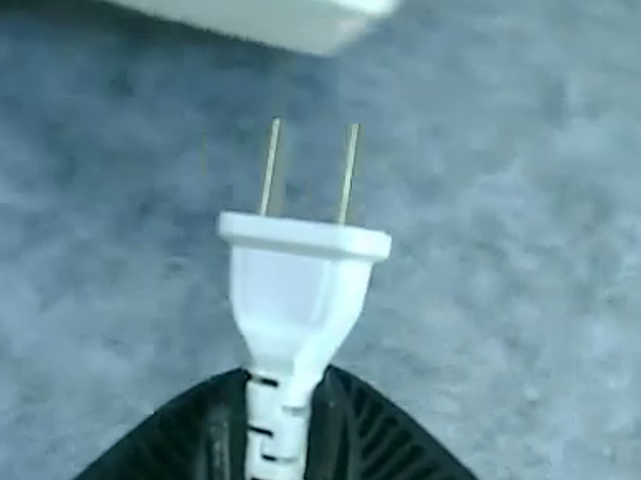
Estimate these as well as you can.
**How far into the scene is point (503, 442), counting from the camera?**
15.4 cm

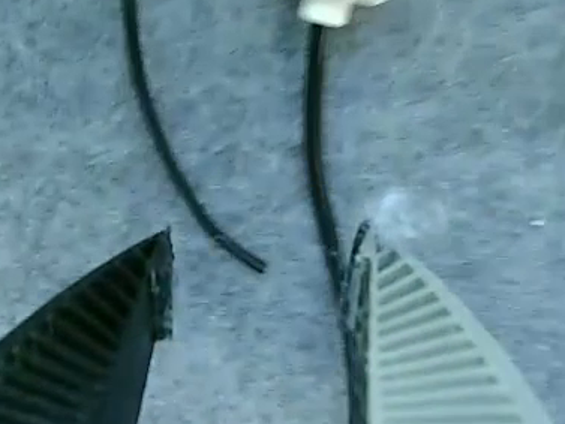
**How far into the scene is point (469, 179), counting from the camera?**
19.5 cm

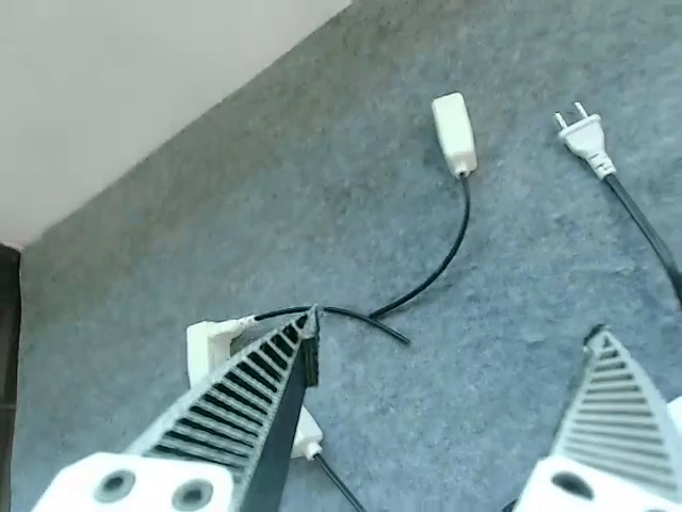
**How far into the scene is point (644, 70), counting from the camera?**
29.5 cm

